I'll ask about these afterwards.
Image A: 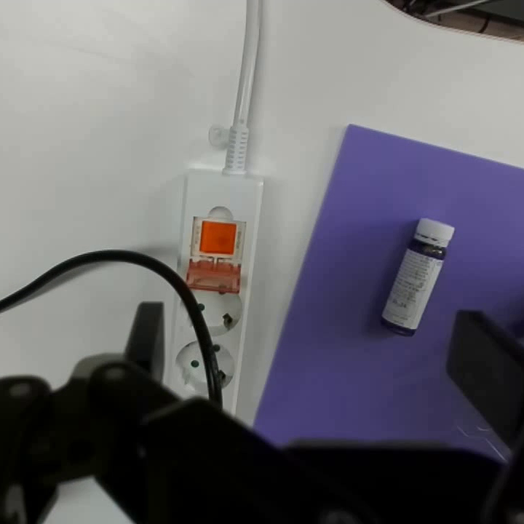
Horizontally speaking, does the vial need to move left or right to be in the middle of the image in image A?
left
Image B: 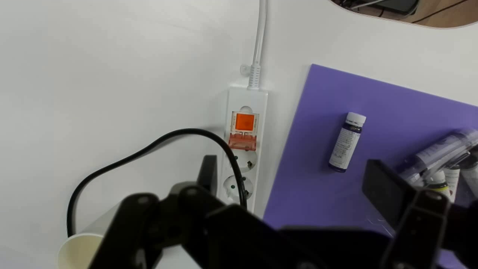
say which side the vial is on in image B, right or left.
right
